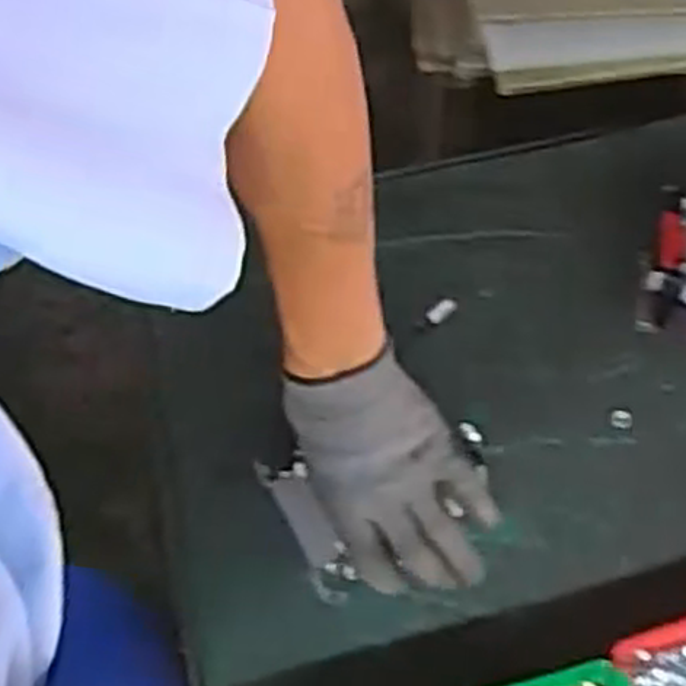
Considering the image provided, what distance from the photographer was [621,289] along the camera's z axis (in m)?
0.831

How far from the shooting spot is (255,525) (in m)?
0.811

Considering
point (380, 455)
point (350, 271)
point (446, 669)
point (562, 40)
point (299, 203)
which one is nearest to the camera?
point (299, 203)

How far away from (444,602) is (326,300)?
28.8cm

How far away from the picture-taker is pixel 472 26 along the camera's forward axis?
2.834 feet

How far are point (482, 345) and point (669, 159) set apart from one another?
237 mm

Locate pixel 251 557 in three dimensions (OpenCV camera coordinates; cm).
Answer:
(-6.2, 14.8, 79.9)

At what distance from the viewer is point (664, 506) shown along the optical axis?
778 millimetres

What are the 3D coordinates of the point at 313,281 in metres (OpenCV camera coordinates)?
(-0.015, -0.033, 0.556)

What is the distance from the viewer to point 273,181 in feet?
1.552

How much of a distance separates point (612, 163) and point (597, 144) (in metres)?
0.024

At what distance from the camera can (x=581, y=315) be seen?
830 millimetres

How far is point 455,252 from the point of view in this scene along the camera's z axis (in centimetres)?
84.9

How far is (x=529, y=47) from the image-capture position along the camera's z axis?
854mm

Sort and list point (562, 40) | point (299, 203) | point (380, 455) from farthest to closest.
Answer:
point (562, 40) → point (380, 455) → point (299, 203)

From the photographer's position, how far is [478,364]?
2.666 feet

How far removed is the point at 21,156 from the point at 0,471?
234 millimetres

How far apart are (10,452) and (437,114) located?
1.226 meters

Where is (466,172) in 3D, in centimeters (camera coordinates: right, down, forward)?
(10.4, -14.3, 87.3)

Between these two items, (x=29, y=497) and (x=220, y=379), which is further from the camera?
(x=220, y=379)

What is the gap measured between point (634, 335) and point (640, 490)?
0.120m

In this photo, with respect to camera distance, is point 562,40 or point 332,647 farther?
point 562,40

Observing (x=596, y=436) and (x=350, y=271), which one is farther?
(x=596, y=436)
